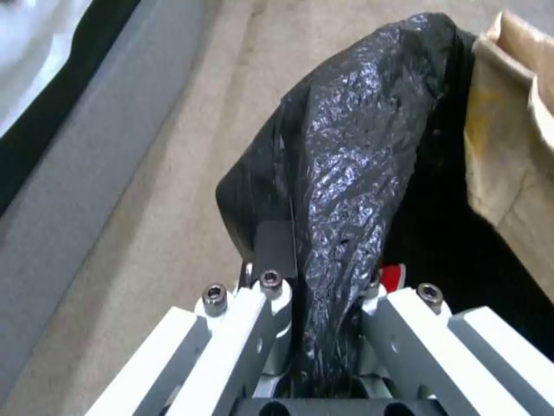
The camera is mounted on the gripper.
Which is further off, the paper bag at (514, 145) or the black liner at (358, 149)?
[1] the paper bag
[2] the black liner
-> 1
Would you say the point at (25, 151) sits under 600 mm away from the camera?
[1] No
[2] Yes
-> 2
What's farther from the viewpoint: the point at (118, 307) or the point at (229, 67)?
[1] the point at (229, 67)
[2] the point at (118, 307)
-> 1
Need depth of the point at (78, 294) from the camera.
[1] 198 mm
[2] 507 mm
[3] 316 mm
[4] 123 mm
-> 2
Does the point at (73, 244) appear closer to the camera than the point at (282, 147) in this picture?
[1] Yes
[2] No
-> 2
